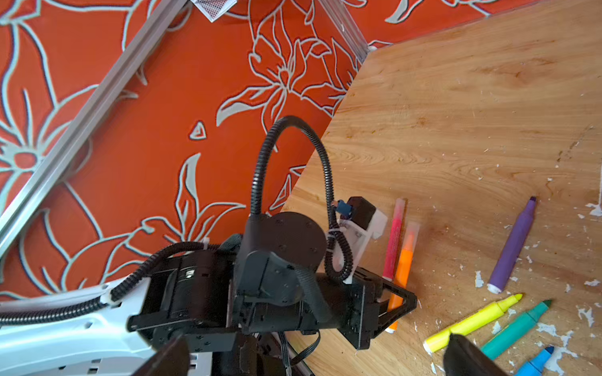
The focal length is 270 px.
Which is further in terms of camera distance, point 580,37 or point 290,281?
point 580,37

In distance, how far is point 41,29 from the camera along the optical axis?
47.1cm

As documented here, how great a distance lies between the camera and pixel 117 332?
231 millimetres

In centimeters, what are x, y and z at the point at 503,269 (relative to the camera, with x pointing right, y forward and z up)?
(24.0, 30.0, -9.0)

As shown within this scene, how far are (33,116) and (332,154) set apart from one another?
55.6 centimetres

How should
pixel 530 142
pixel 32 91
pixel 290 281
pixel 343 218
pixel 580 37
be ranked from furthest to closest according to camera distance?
pixel 32 91 > pixel 580 37 > pixel 530 142 > pixel 343 218 > pixel 290 281

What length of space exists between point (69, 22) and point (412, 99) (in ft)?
2.10

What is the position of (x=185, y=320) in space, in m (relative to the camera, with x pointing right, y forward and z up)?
(-0.093, 0.223, -0.101)

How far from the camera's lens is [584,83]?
348 millimetres

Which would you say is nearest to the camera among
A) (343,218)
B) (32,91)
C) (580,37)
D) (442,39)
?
(343,218)

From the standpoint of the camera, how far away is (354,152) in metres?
0.62

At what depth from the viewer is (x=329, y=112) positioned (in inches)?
32.34

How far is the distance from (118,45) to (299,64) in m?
0.40

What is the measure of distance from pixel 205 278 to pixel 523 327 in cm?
32.6

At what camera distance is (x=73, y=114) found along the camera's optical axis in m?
0.51

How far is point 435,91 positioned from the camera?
1.763 ft

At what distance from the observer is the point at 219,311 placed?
240 millimetres

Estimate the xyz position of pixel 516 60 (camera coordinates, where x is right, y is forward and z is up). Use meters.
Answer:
(0.368, 0.440, 0.202)

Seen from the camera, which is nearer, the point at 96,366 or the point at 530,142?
the point at 96,366

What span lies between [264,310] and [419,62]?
0.61m

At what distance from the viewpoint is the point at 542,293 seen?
0.27 meters

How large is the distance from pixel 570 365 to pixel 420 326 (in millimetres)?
146

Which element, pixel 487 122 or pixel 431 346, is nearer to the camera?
pixel 431 346
